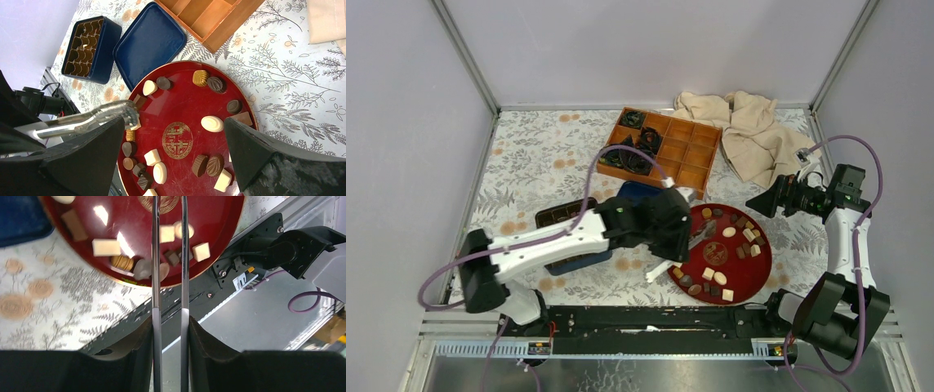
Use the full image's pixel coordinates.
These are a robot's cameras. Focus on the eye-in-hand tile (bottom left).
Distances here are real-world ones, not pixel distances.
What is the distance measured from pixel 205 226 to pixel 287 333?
20.69 inches

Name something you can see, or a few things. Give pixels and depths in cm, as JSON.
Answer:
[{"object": "plate", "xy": [211, 220], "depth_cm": 31.5}]

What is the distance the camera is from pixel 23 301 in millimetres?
239

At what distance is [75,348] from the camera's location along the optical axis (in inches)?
11.69

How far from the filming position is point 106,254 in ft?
0.80

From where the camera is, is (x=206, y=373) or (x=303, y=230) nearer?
(x=206, y=373)

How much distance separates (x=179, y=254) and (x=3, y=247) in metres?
0.23

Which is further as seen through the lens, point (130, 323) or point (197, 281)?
point (197, 281)

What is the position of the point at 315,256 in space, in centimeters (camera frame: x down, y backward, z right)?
(-5.6, -24.3, 19.9)

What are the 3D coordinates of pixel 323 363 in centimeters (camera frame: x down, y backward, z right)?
(1.3, -3.3, 2.8)

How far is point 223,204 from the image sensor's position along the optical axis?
1.031ft

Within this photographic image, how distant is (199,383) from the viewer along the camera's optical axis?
77 mm

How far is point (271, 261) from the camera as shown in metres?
0.30

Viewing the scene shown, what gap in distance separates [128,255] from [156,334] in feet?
0.63

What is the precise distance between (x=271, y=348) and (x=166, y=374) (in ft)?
1.30

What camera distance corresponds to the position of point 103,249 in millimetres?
241

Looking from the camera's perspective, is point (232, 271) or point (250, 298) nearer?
point (232, 271)

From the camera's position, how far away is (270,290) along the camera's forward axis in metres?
0.47
